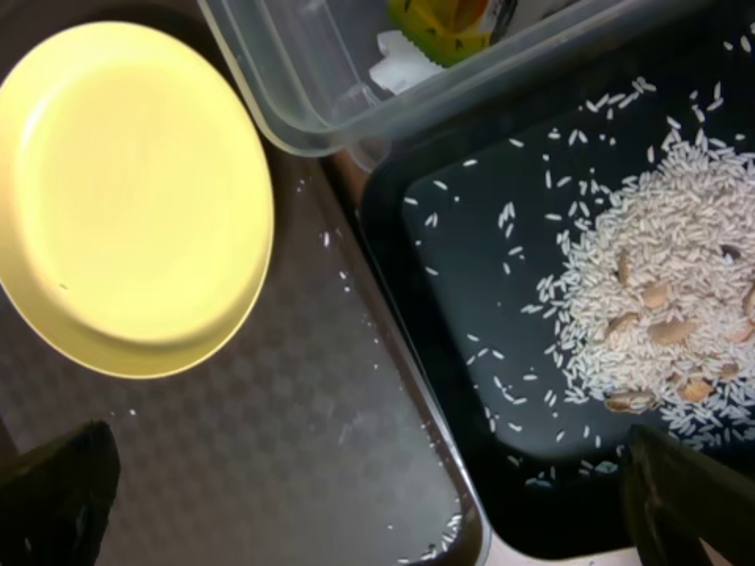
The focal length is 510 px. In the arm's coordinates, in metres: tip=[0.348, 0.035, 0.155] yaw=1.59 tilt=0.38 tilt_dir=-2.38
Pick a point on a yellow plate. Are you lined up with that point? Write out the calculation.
Yellow plate: pixel (123, 186)
Where the gripper would land: (449, 305)
Error right in the image ≈ -0.182 m
Error up in the image ≈ 0.058 m
Image right, in the arm's axes = (cos(yaw), sin(yaw)) = (cos(1.59), sin(1.59)) = (-0.019, 1.000)
Image up, in the arm's axes = (-sin(yaw), cos(yaw)) = (-1.000, -0.019)
Move = error right × image right + error up × image up = -0.182 × (-0.019, 1.000) + 0.058 × (-1.000, -0.019) = (-0.055, -0.183) m
Goal = tip + move = (0.348, 0.035) + (-0.055, -0.183) = (0.293, -0.148) m
Length of the move = √((-0.055)² + (-0.183)²) = 0.191 m
Lined up (within 0.02 m)? 0.191 ≥ 0.02, so no
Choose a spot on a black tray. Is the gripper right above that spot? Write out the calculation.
Black tray: pixel (557, 521)
Where the gripper would land: (449, 305)
Error right in the image ≈ 0.056 m
Error up in the image ≈ -0.103 m
Image right, in the arm's axes = (cos(yaw), sin(yaw)) = (cos(1.59), sin(1.59)) = (-0.019, 1.000)
Image up, in the arm's axes = (-sin(yaw), cos(yaw)) = (-1.000, -0.019)
Move = error right × image right + error up × image up = 0.056 × (-0.019, 1.000) + (-0.103) × (-1.000, -0.019) = (0.102, 0.058) m
Goal = tip + move = (0.348, 0.035) + (0.102, 0.058) = (0.450, 0.093) m
Length of the move = √(0.102² + 0.058²) = 0.117 m
Lined up (within 0.02 m)? 0.117 ≥ 0.02, so no
